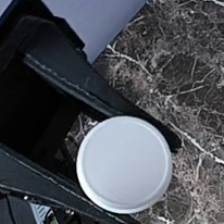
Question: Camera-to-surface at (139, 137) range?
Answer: Approximately 119mm.

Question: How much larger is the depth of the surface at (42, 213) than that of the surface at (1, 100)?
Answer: Approximately 508mm.

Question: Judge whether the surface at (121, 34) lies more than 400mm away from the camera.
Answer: Yep.

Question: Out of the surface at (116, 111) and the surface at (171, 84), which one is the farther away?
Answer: The surface at (171, 84).

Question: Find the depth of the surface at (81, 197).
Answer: Approximately 144mm.

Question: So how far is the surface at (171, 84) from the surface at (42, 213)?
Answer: Approximately 334mm.

